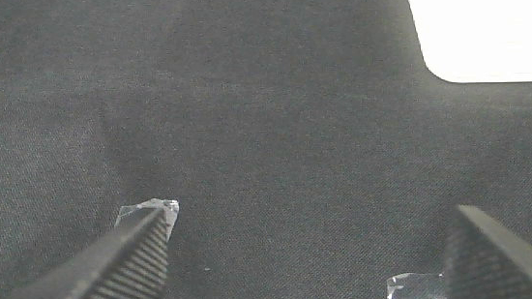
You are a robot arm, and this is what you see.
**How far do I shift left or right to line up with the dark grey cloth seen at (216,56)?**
I'd say 8.7 centimetres to the left.

